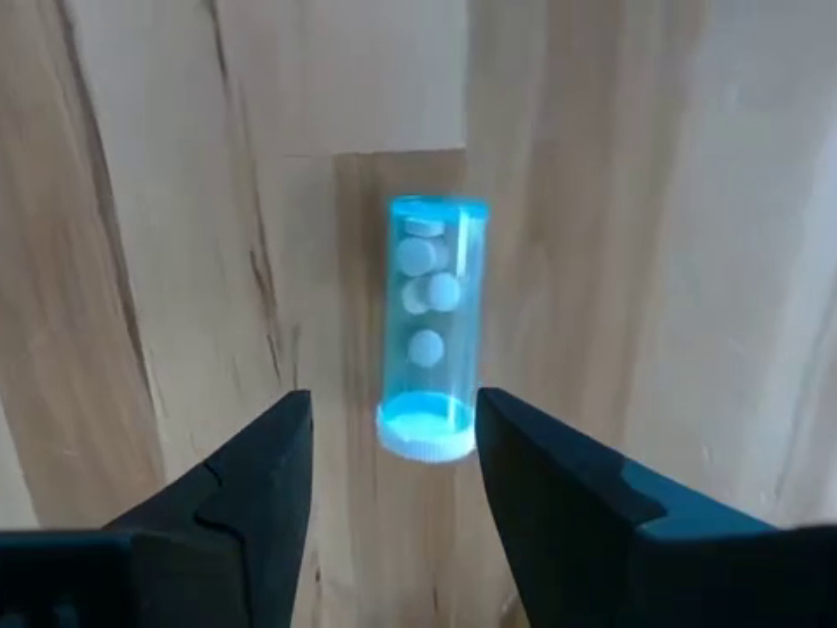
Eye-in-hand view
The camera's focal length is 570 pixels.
Measured across, the teal medicine bottle seen at x=436, y=224 comes to 2.5 centimeters.
End to end, the teal medicine bottle seen at x=436, y=224 spans about 6.4 centimeters.
As far as I can tell, the teal medicine bottle seen at x=436, y=224 is 13.2 centimeters from the camera.
